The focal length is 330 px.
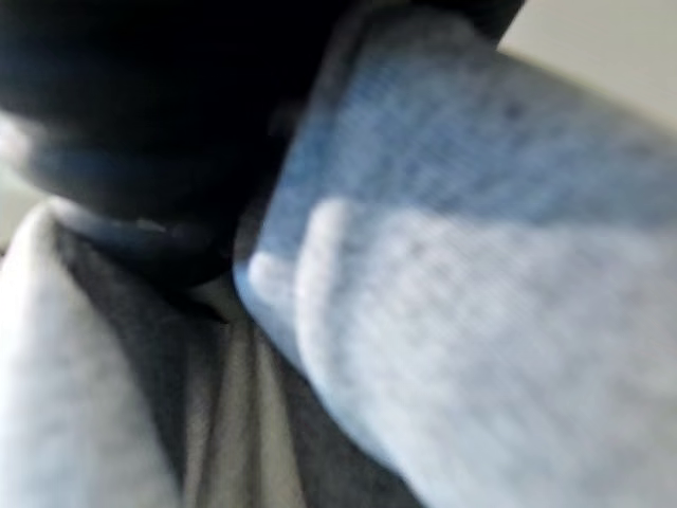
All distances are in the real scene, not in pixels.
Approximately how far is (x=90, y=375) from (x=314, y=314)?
5.1 centimetres

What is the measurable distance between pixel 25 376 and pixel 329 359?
75mm

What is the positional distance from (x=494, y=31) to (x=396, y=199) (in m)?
0.06

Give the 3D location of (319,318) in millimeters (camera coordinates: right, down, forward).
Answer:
(0, 9, 62)

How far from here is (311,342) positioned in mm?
64

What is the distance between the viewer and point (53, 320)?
7.4cm

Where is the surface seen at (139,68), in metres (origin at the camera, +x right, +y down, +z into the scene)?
(-0.027, -0.030, 0.049)

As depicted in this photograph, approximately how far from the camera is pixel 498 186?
53 millimetres

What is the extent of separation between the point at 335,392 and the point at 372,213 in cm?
3.4

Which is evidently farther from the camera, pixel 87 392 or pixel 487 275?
pixel 87 392

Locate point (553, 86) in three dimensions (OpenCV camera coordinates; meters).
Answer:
(0.038, -0.031, 0.056)

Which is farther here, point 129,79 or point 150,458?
point 150,458

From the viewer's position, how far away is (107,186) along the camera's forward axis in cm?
6.5

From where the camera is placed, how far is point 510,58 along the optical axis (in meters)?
0.05

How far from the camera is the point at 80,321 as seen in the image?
2.99 inches

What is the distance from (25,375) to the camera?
80mm

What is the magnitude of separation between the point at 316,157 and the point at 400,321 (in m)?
0.03

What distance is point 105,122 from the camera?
5.4cm

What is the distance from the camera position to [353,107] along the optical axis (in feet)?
0.20
